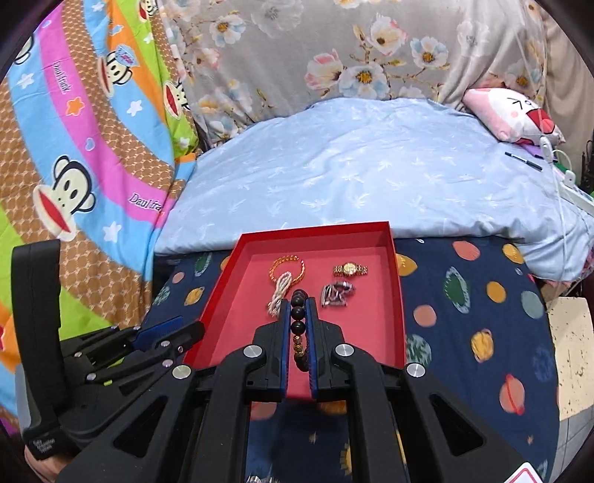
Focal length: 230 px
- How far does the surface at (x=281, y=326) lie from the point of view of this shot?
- 0.097 meters
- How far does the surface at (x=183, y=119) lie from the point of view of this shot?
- 0.784 meters
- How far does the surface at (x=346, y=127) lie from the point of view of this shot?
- 0.724 meters
